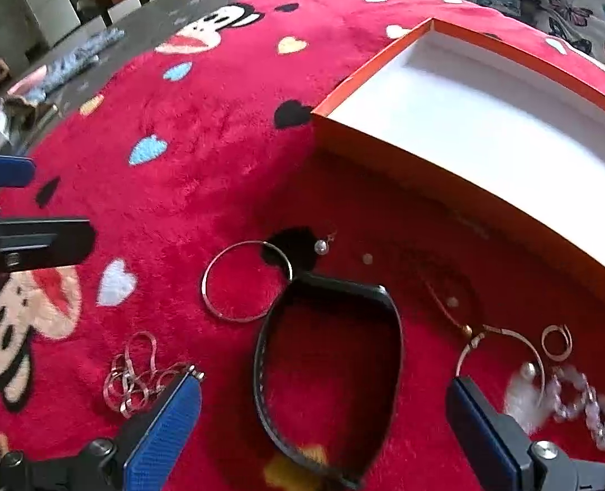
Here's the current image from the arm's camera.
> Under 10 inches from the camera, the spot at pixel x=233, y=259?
yes
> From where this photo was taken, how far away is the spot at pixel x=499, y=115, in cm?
21.5 centimeters
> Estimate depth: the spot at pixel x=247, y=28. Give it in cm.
33.1 centimeters
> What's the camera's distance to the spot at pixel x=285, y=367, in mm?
150 millimeters
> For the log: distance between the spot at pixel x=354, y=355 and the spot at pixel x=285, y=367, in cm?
3.2 centimeters
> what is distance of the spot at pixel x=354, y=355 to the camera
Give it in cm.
14.9 centimeters
